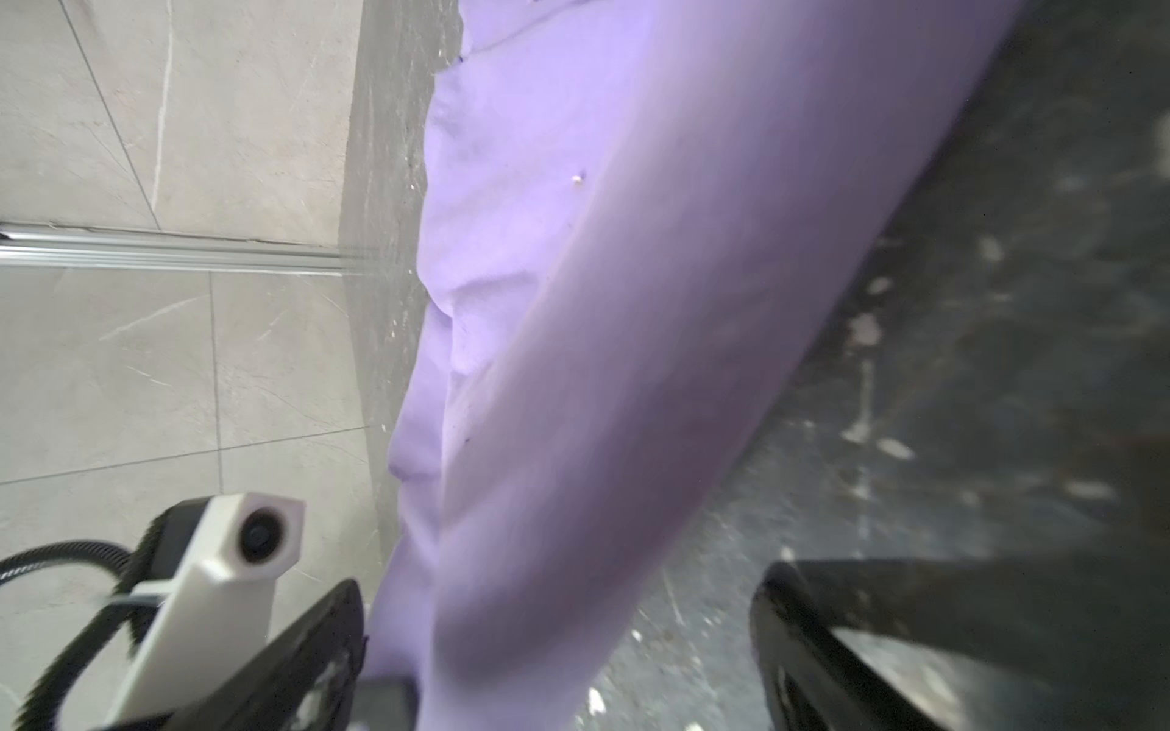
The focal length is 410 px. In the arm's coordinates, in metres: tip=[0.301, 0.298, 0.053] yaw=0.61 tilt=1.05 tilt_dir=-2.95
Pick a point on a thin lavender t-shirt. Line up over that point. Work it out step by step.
Thin lavender t-shirt: at (579, 117)
Going straight down, the gripper lands at: (674, 547)
Error right in the picture ≈ -0.027 m
Error up in the picture ≈ 0.114 m
Picture right, in the arm's axes = (cos(yaw), sin(yaw)) = (cos(0.61), sin(0.61)) = (0.820, 0.573)
Picture up, in the arm's axes = (-sin(yaw), cos(yaw)) = (-0.573, 0.820)
Move = error right × picture right + error up × picture up = -0.027 × (0.820, 0.573) + 0.114 × (-0.573, 0.820) = (-0.087, 0.078) m
Target = tip + move = (0.301, 0.298) + (-0.087, 0.078) = (0.214, 0.376) m
Distance to move = √((-0.087)² + 0.078²) = 0.117 m
Lined up before the move (within 0.02 m)? 0.117 ≥ 0.02, so no
